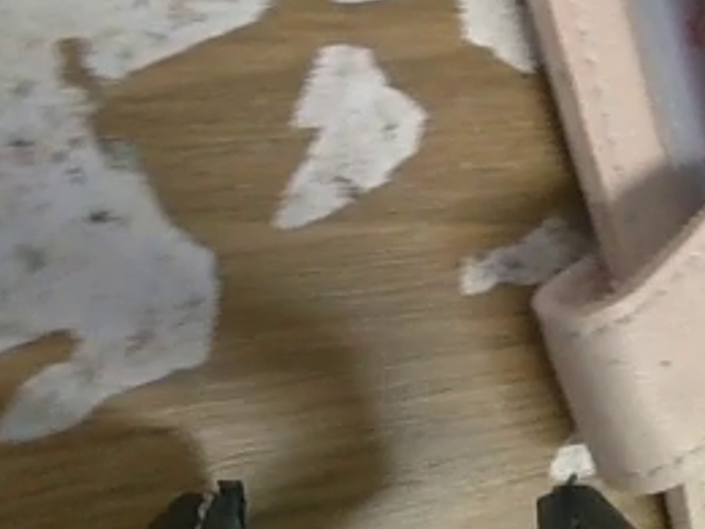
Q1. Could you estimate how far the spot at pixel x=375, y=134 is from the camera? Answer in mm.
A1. Roughly 104 mm from the viewpoint.

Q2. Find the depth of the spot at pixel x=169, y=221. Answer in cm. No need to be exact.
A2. Its depth is about 10 cm.

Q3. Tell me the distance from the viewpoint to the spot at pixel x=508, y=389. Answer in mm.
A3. I'd say 115 mm.

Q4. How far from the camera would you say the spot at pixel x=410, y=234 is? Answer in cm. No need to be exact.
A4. I'd estimate 11 cm.

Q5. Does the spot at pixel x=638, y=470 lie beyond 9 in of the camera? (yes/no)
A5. no

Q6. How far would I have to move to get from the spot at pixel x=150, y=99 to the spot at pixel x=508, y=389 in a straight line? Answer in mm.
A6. Straight line: 49 mm.

